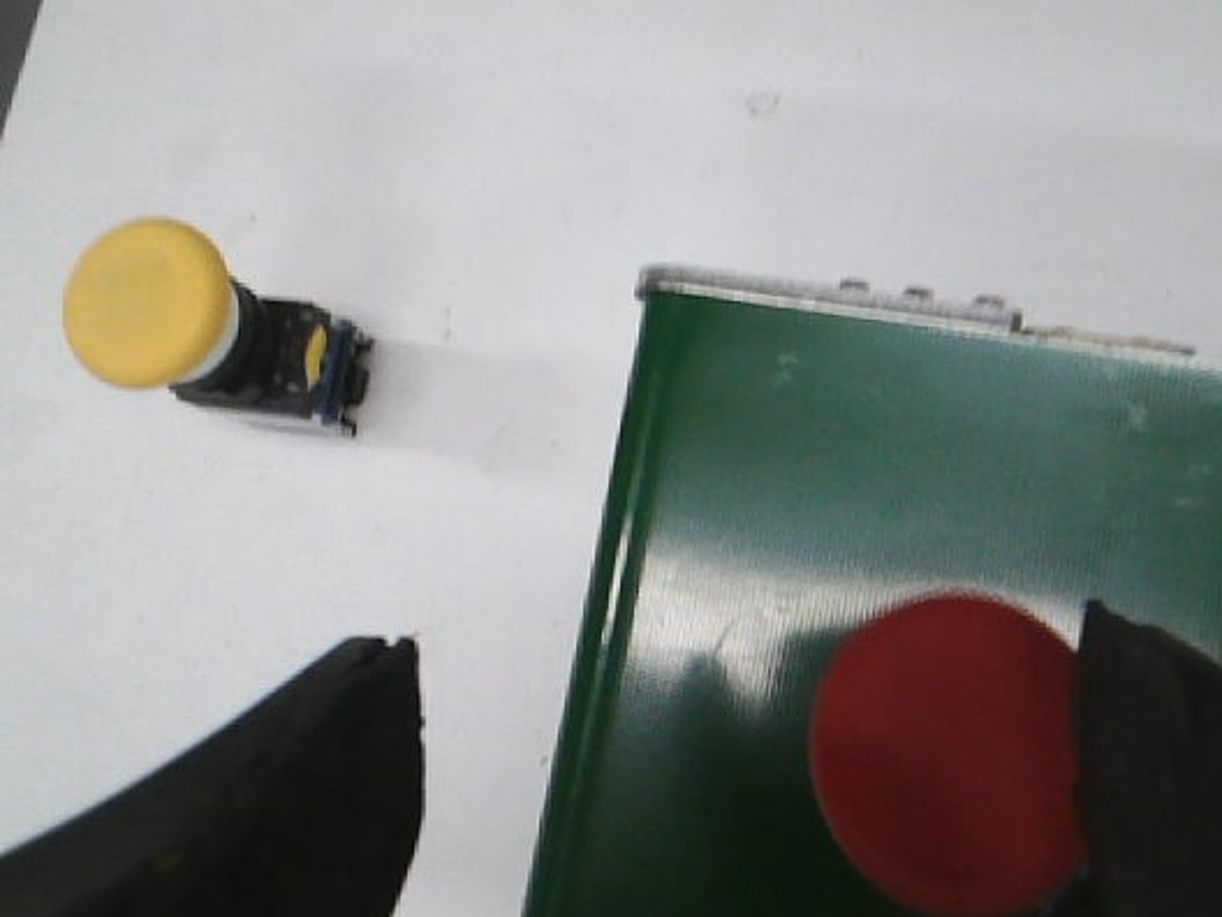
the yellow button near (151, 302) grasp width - 3.9 cm.
